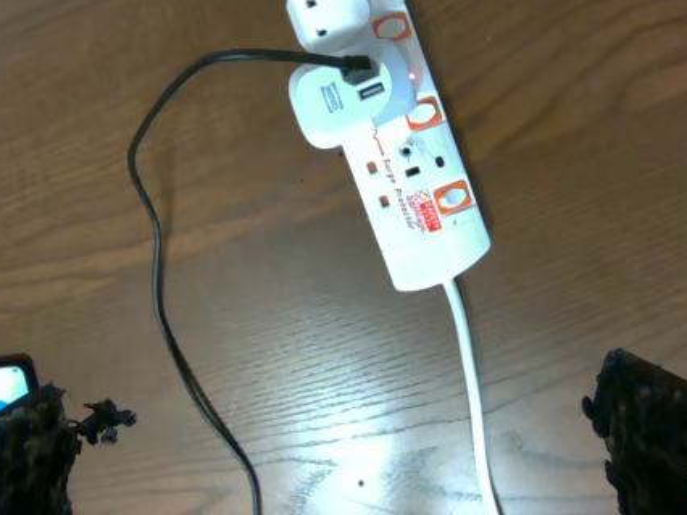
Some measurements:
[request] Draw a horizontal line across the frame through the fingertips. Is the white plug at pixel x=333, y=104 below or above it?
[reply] above
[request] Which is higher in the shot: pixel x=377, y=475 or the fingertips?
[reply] the fingertips
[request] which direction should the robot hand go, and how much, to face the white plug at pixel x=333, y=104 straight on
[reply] 1.1cm to the right, then 0.9cm up
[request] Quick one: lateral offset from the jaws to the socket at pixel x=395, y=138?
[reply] 4.9cm to the right
